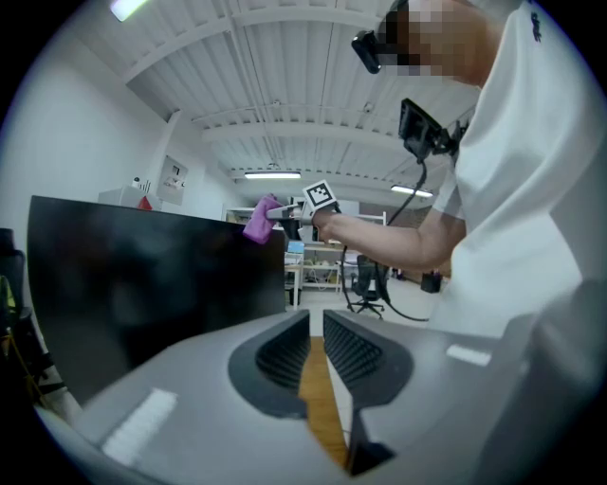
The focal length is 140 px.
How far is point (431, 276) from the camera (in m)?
2.793
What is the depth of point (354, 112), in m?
1.363
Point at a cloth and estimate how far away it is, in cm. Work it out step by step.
Pixel: (258, 219)
Edges: (252, 213), (274, 223)
Size in the image = sqrt((274 - 252)**2 + (223 - 213)**2) = 24 px
True size ~ 6.6 cm
Depth = focal length * true size / size in the image = 140 * 6.6 / 24 = 38.5 cm
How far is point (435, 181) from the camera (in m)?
2.644
